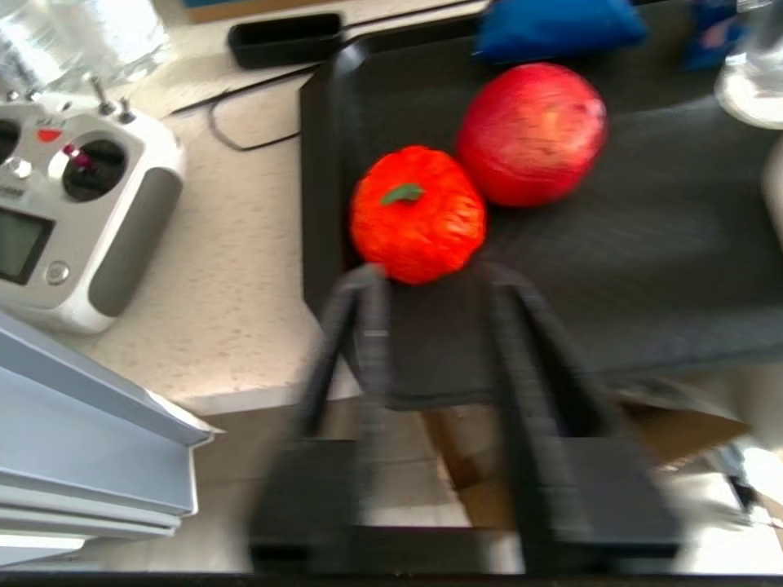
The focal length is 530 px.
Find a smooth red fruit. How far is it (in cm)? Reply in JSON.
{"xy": [533, 133], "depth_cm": 30.5}
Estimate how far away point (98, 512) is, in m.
0.28
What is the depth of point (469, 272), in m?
0.34
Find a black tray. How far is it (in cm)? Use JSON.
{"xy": [637, 270], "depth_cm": 32.7}
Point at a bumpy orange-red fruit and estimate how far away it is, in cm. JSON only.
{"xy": [418, 214], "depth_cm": 29.9}
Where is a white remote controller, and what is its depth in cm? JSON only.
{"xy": [35, 205], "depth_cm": 35.8}
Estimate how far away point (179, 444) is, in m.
0.36
